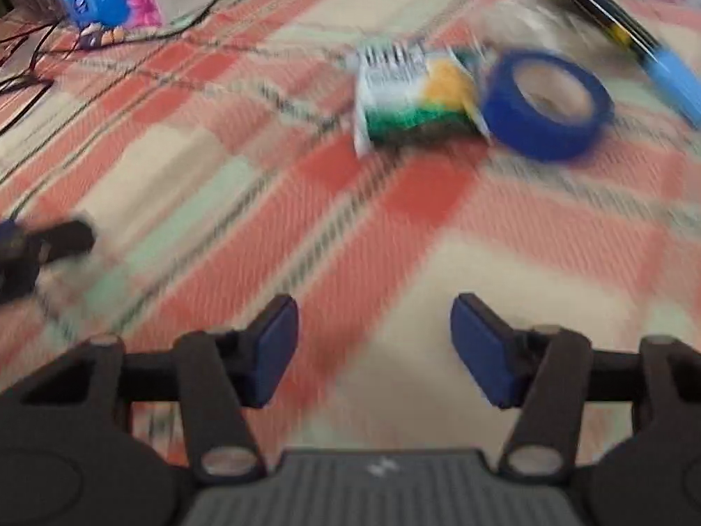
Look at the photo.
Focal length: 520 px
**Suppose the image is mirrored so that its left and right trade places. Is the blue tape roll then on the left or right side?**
left

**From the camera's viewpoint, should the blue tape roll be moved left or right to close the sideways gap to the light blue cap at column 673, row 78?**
right

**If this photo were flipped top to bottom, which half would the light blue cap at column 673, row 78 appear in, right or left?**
right

